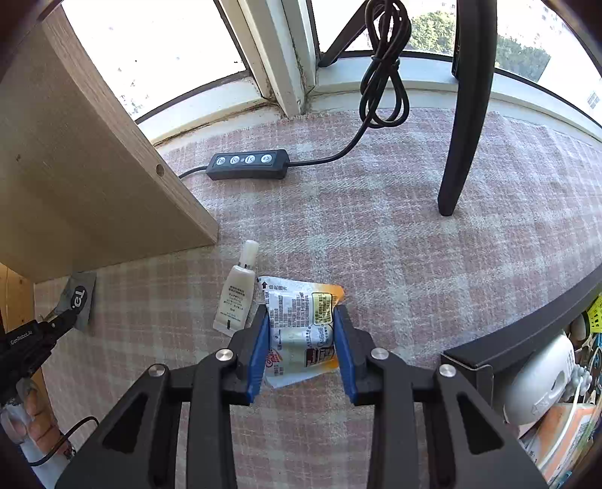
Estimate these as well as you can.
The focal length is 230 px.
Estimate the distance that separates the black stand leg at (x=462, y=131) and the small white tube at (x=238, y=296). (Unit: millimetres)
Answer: Approximately 172mm.
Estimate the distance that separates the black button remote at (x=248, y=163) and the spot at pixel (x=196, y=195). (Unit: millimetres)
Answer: Approximately 57mm.
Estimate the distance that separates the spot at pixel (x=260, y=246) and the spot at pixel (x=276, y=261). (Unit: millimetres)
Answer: Approximately 16mm.
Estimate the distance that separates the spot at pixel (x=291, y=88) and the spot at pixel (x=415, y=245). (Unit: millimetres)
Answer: Approximately 153mm.
